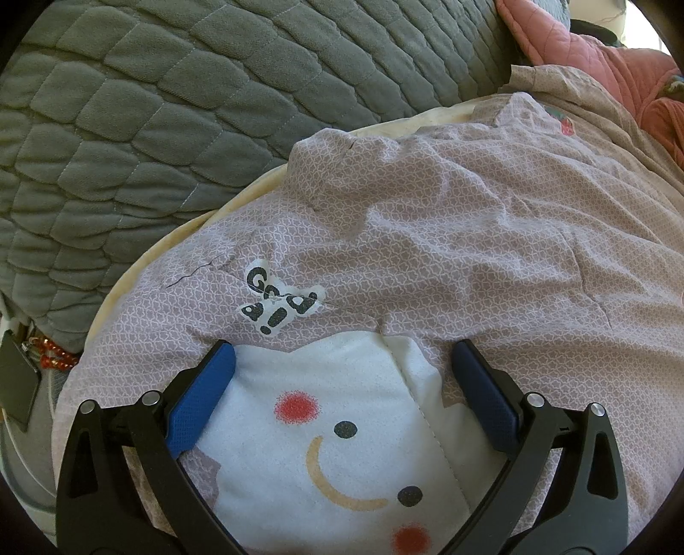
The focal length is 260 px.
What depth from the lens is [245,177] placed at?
19.4 centimetres

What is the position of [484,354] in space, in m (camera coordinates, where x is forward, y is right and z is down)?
(0.089, 0.056, 0.032)

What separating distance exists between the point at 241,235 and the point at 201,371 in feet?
0.277

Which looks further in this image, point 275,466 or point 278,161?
point 278,161

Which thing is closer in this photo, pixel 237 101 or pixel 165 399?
pixel 165 399

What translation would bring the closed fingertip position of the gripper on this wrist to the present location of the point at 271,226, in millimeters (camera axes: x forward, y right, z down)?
(8, -38, -60)

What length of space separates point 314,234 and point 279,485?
11.1 centimetres

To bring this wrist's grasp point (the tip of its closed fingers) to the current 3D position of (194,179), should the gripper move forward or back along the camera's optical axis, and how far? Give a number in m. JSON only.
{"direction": "forward", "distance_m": 0.038}

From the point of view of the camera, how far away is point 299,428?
0.241 ft

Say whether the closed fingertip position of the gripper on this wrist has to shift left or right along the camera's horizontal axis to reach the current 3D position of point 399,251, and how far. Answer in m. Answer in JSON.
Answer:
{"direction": "right", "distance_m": 0.026}

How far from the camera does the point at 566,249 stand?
105 mm

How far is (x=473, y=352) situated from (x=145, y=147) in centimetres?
22.2

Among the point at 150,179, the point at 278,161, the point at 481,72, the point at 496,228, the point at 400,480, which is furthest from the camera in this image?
the point at 481,72

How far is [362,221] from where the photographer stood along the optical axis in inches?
4.95

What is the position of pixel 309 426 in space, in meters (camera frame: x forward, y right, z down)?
(0.074, -0.010, 0.050)

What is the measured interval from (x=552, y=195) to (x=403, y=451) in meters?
0.166

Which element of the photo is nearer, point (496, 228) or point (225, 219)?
point (496, 228)

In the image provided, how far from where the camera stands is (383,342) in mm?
100

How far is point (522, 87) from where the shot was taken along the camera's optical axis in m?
0.227

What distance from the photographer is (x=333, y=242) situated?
12.6 centimetres

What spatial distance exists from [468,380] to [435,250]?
0.059 metres

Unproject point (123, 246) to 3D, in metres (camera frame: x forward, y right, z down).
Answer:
(0.152, -0.170, -0.020)

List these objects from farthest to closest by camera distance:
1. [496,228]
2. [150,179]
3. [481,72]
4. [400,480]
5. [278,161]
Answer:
1. [481,72]
2. [278,161]
3. [150,179]
4. [496,228]
5. [400,480]

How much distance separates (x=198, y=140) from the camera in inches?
6.07

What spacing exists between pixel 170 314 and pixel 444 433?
119 millimetres

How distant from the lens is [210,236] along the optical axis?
144 millimetres

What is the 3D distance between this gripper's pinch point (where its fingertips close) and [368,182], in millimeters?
83
